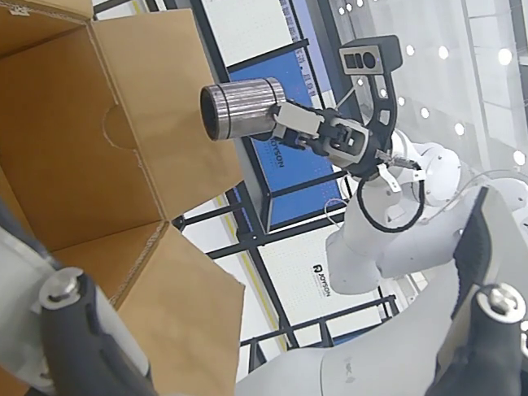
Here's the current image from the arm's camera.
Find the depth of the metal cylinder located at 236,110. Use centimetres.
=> approximately 36.3 centimetres
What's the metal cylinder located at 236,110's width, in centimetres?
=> approximately 5.3 centimetres
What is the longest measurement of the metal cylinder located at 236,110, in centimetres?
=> approximately 7.5 centimetres
